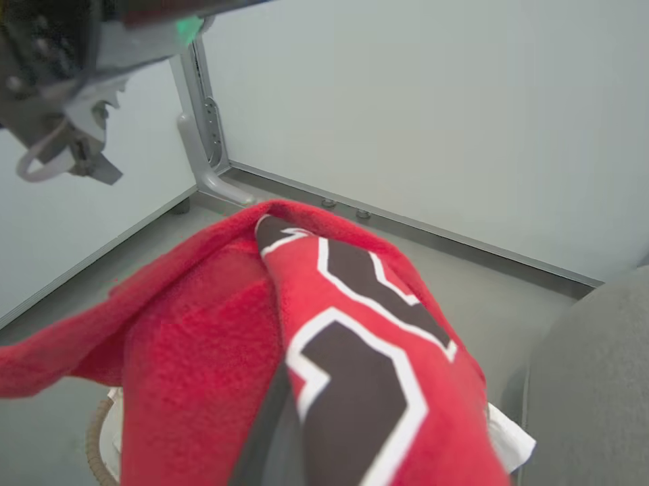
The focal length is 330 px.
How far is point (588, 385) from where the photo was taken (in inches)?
11.39

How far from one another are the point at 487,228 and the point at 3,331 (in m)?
0.92

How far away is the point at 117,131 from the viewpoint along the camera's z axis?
1.912ft

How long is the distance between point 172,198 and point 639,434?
0.80 meters

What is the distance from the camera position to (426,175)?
643 millimetres

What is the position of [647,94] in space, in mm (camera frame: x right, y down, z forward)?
(434, -201, 414)

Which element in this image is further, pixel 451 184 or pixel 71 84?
pixel 451 184

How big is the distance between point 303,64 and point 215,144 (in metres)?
0.33

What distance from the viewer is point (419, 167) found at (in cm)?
64.0

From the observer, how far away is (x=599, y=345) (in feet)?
0.99

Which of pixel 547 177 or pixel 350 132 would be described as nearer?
pixel 547 177

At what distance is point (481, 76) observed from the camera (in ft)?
1.64

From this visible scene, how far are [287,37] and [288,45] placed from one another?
0.045 ft

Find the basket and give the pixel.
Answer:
[95, 433]

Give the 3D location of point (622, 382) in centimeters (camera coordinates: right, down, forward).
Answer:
(24.5, 11.5, 25.8)

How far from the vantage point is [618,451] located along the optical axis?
0.23 m

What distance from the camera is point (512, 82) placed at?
483mm

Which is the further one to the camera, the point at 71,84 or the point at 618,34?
the point at 618,34
